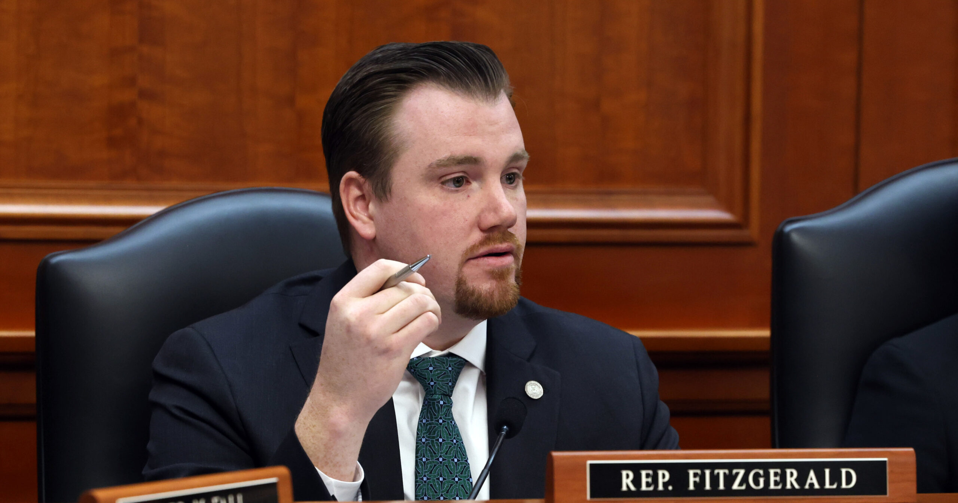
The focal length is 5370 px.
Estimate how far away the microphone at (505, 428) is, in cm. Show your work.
Edge pixels: (513, 397), (473, 499)
Real size across the view: about 9.3 cm
Size in pixels = sqrt((513 - 473)^2 + (499 - 397)^2) = 110 px
Distance from the camera = focal length * real size / size in pixels = 5370 * 9.3 / 110 = 454.0 cm
